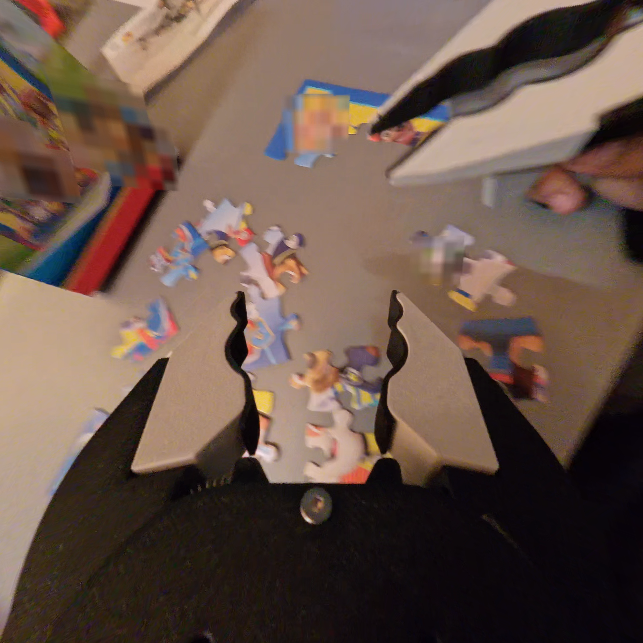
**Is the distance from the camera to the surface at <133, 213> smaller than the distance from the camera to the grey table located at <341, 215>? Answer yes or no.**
No

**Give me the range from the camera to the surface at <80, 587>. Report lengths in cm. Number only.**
4.3

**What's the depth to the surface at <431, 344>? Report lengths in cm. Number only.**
9.7

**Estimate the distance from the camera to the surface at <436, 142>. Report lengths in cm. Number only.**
10.2

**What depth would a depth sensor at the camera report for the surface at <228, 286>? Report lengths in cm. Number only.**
25.3

